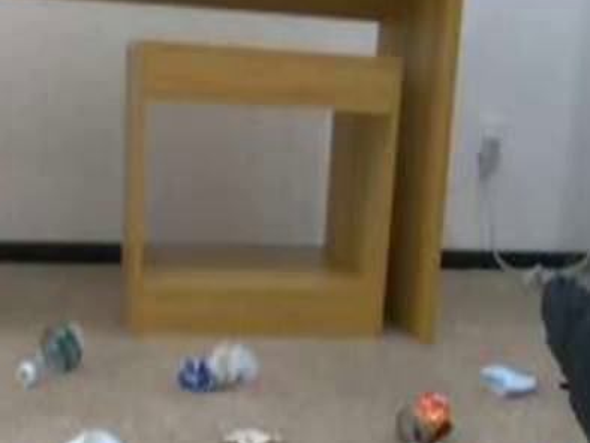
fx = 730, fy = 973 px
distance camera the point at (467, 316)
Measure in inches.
76.4 in.
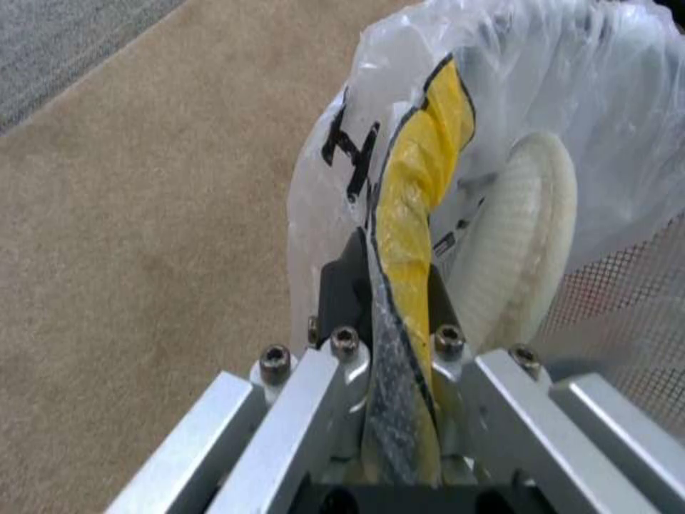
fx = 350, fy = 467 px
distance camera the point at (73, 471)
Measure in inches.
12.0 in.
